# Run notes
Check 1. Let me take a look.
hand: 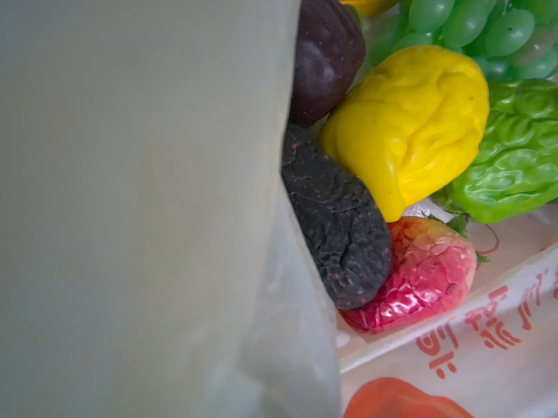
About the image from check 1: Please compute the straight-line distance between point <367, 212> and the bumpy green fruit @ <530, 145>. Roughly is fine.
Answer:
The distance separating point <367, 212> and the bumpy green fruit @ <530, 145> is roughly 9 cm.
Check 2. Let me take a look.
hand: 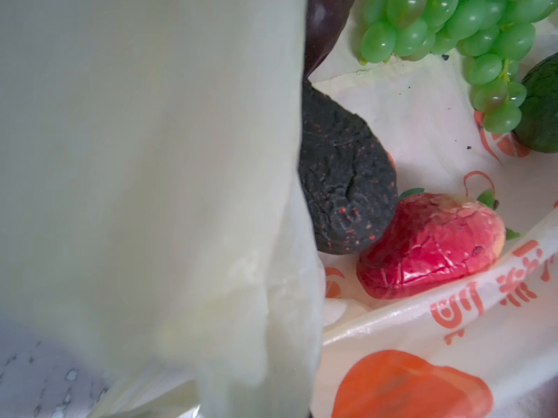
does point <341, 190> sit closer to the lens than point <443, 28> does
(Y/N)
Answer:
Y
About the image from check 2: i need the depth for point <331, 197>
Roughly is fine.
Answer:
The camera sees point <331, 197> at a depth of 8 cm.
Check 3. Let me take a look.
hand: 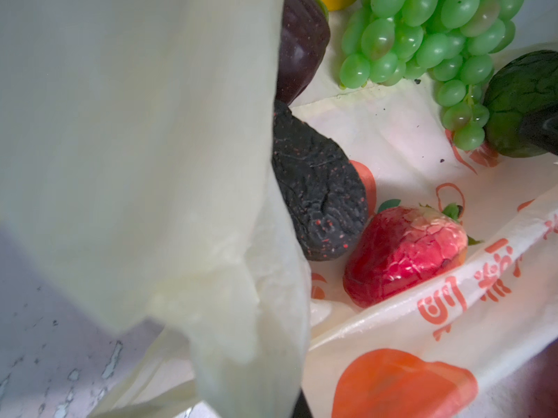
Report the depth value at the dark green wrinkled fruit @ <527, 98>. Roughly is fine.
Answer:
The estimated depth of the dark green wrinkled fruit @ <527, 98> from the camera is 16 cm.
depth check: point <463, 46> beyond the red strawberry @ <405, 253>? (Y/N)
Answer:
Y
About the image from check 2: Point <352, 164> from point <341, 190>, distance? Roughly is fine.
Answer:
As the crow flies, point <352, 164> to point <341, 190> is 1 cm.
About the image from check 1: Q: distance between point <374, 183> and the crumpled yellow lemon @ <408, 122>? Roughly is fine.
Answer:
Point <374, 183> and the crumpled yellow lemon @ <408, 122> sit about 3 cm from each other.
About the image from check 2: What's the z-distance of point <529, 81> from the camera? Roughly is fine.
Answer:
The distance between the camera and point <529, 81> comes out to 16 cm.
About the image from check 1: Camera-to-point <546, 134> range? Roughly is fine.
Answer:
The distance between the lens and point <546, 134> is 12 cm.
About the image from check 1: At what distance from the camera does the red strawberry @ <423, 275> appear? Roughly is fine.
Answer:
From where the picture was taken, the red strawberry @ <423, 275> is about 11 cm away.
